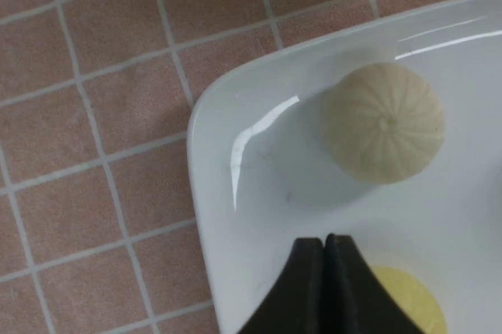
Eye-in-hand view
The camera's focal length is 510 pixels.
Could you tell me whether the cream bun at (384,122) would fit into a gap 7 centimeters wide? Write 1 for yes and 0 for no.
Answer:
1
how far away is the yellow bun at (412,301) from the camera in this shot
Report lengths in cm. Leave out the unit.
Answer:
20.1
